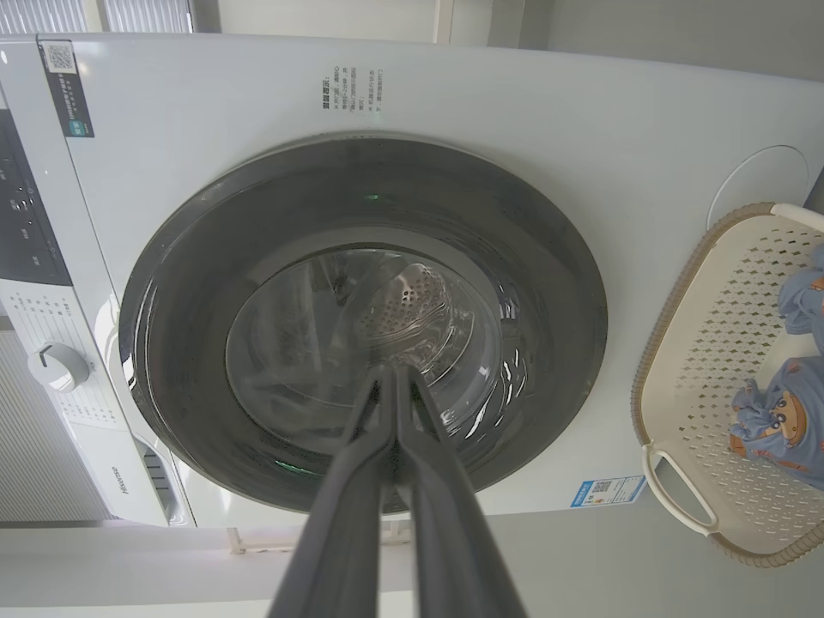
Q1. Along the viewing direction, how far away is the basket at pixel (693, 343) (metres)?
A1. 0.468

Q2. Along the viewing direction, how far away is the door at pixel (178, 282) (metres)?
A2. 0.351

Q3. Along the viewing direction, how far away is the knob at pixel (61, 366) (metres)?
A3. 0.432

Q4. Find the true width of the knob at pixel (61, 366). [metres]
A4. 0.050

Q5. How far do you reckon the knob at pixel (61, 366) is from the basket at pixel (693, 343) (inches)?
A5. 27.0

